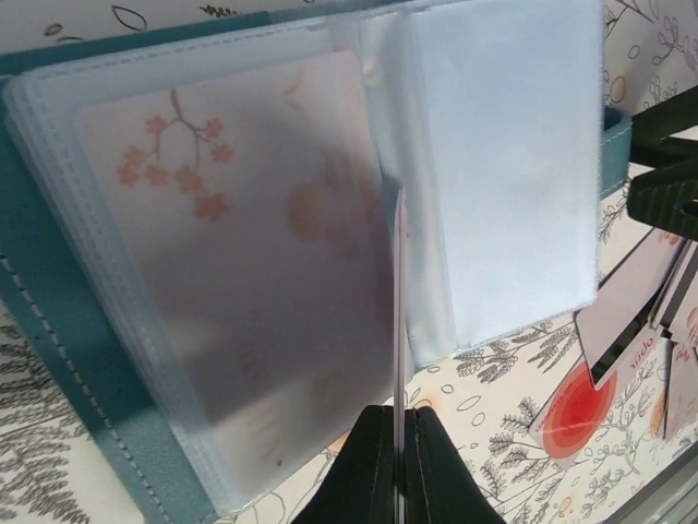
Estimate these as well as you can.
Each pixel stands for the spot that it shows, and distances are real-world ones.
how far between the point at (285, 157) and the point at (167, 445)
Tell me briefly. approx 2.6 inches
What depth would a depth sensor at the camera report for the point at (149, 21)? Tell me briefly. The point at (149, 21) sits about 3.5 inches away.
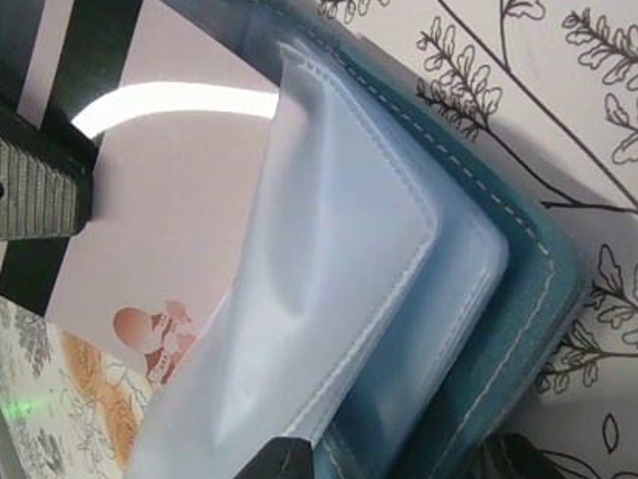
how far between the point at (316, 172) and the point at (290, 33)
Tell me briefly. approx 1.1 inches
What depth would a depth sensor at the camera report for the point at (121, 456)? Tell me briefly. The point at (121, 456) sits about 8.7 inches away.
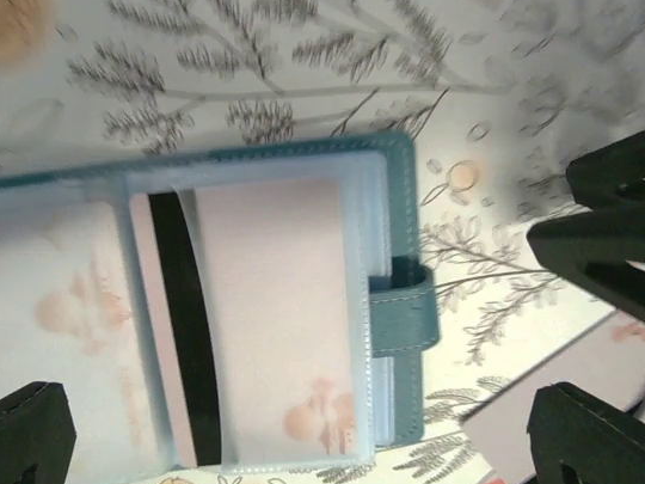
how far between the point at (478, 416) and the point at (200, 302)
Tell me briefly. approx 4.1 inches
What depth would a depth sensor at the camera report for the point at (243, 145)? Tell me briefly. The point at (243, 145) sits about 5.7 inches away.
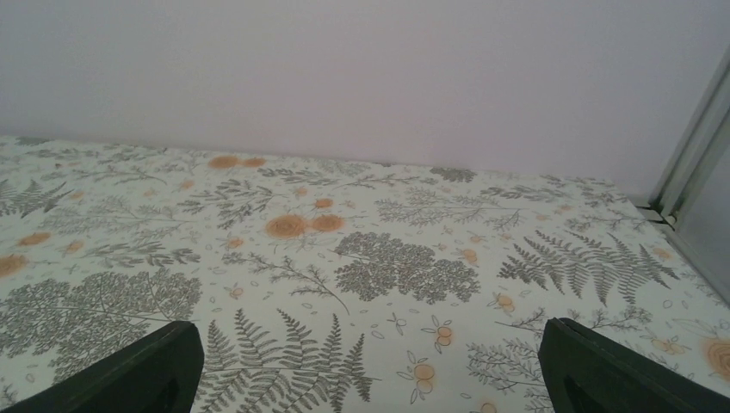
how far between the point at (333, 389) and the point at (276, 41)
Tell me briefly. approx 15.0 inches
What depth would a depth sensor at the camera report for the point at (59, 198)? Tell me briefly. The point at (59, 198) sits about 15.9 inches away.
